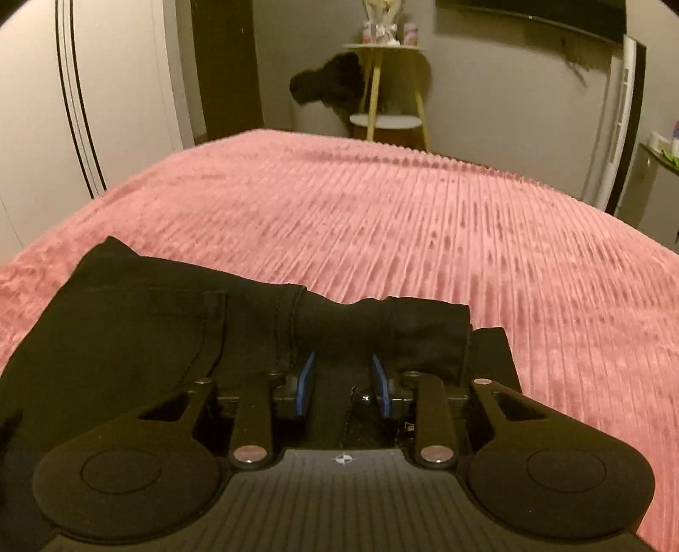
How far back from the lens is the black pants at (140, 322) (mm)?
154 millimetres.
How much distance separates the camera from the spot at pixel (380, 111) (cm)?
161 centimetres.
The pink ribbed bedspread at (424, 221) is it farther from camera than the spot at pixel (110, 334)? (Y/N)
Y.
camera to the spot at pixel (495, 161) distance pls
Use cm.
156 centimetres.
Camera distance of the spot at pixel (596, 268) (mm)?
249 millimetres.
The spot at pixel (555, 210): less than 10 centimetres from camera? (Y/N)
N.
